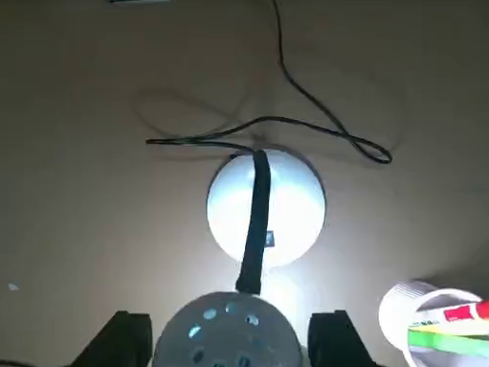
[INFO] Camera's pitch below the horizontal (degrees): 79
